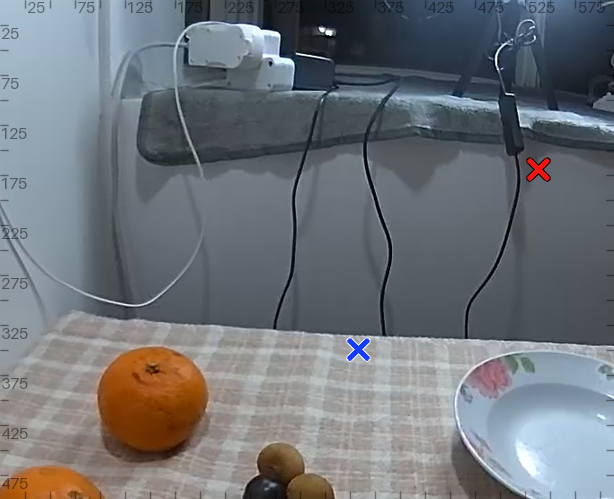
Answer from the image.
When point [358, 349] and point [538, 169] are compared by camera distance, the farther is point [538, 169].
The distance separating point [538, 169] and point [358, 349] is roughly 31.3cm.
